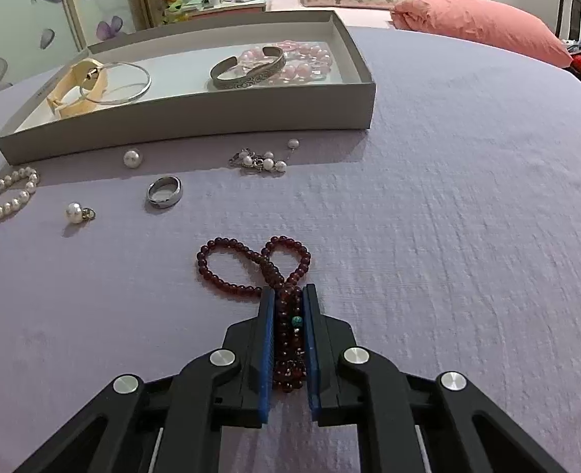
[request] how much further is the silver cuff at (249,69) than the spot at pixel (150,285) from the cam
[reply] Approx. 0.108 meters.
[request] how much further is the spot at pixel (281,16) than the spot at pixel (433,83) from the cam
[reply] Approx. 0.054 meters.
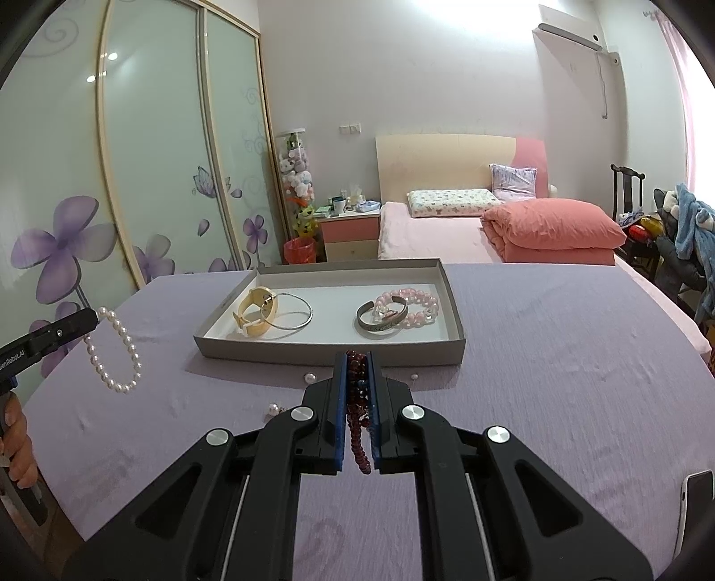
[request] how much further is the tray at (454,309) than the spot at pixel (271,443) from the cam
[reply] Approx. 0.261 meters.
